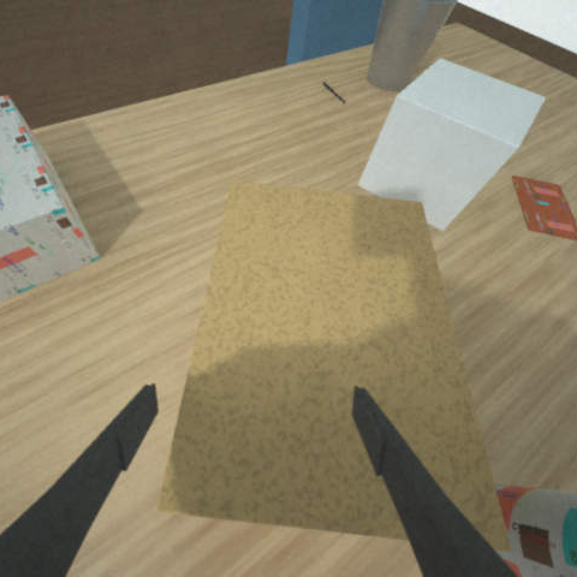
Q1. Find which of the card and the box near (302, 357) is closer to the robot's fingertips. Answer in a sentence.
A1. Of the card and the box near (302, 357), the one closer to the gripper's fingertips is the box.

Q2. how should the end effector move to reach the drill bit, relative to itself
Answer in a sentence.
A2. The end effector reaches the drill bit with its fingertips after moving 94mm right, 224mm up and 360mm forward.

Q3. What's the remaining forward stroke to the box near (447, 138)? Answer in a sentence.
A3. Looking down the gripper's axis, the fingertips are behind the box near (447, 138) by 159mm.

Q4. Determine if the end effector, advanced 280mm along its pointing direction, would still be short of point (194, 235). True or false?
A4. false

